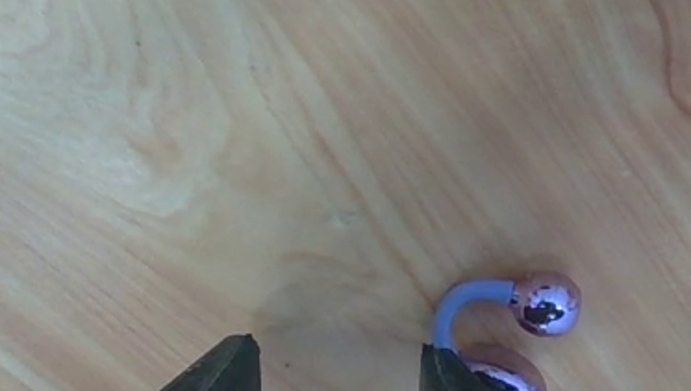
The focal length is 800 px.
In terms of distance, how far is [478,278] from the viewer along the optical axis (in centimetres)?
15.3

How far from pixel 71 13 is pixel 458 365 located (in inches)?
3.23

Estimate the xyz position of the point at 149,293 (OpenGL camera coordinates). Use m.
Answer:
(-0.037, -0.019, -0.150)

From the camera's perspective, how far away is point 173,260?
14.7 cm

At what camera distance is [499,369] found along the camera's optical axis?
15.7cm

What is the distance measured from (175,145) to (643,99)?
82 millimetres

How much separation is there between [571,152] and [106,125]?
0.266ft

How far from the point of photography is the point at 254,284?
0.493ft

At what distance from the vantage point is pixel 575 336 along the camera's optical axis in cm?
16.0

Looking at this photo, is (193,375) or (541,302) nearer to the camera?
(193,375)

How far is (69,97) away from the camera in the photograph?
13.4 centimetres

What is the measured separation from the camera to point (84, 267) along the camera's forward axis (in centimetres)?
14.7

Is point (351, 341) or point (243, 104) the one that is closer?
point (243, 104)

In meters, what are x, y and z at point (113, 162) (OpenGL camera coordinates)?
(-0.040, 0.005, -0.139)

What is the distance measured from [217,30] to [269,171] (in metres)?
0.025

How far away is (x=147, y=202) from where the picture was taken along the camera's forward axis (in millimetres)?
142

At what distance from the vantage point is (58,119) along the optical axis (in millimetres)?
135

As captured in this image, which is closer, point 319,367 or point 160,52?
point 160,52

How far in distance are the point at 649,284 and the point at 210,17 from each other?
97 millimetres

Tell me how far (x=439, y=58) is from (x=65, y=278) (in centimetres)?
7.9

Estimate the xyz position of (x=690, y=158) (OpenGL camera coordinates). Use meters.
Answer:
(0.063, 0.007, -0.145)
